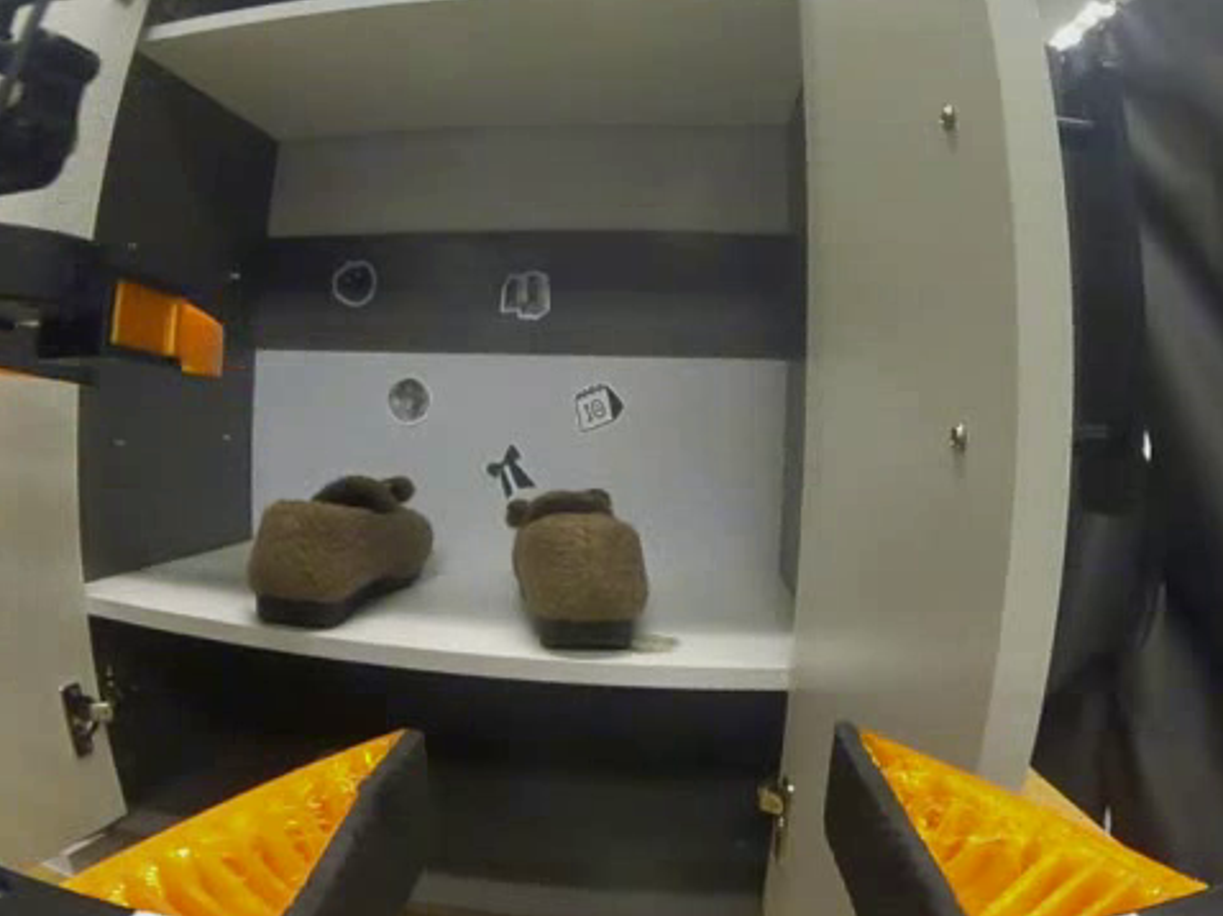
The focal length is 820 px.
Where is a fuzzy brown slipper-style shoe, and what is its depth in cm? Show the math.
Pixel: (582, 548)
Opposite edges: (517, 582), (643, 559)
Size in the image = √((643 - 517)² + (582 - 559)²) = 128 px
Actual size ≈ 7.6 cm
Depth = focal length · actual size / size in the image = 820 · 7.6 / 128 = 48.7 cm
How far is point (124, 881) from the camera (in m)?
0.08
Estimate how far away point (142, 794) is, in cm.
46.6
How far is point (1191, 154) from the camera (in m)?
0.97
